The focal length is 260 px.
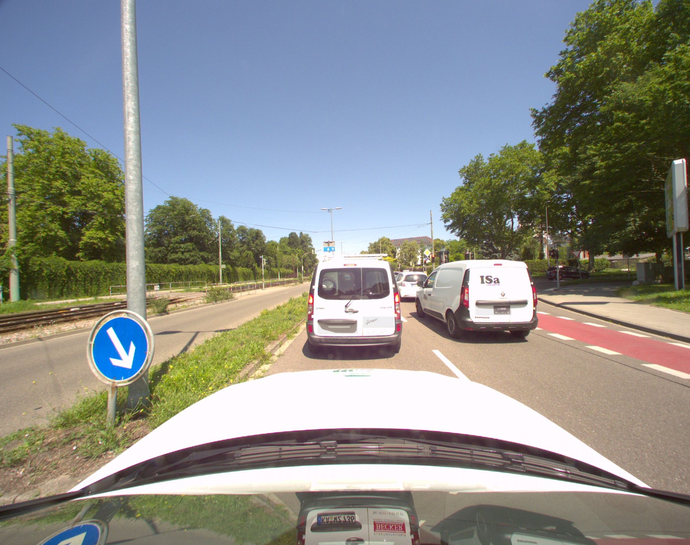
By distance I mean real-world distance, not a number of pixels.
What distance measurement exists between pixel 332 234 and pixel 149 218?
120ft

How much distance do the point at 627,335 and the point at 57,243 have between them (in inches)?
1485

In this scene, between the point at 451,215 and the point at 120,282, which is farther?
the point at 451,215

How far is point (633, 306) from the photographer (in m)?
8.94

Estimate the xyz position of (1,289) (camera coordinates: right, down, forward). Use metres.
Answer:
(-21.22, 1.09, 15.74)

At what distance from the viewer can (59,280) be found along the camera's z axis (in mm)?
19049

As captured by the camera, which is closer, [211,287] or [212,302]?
[212,302]

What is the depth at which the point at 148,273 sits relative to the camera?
2745 cm

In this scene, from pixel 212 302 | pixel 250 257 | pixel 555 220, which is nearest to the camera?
pixel 212 302

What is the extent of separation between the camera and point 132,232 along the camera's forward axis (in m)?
28.5

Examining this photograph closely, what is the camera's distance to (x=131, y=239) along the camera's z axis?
25.3 m

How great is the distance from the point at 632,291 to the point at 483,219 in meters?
30.2

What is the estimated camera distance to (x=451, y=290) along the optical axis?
5.97m

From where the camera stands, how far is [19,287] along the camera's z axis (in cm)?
1641

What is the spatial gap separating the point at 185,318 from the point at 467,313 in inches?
384

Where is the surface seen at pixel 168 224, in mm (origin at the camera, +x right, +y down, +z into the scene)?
(-29820, -7583, 42458)

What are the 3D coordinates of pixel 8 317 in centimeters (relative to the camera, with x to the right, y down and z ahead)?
(-1536, 206, 1162)

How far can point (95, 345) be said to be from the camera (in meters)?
6.23

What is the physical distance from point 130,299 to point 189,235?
84.0 ft

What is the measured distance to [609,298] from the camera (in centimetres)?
1147

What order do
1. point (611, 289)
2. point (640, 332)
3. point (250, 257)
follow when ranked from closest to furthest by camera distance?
1. point (640, 332)
2. point (611, 289)
3. point (250, 257)

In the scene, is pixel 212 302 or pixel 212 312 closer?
pixel 212 312

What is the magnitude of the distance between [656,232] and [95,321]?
29977mm
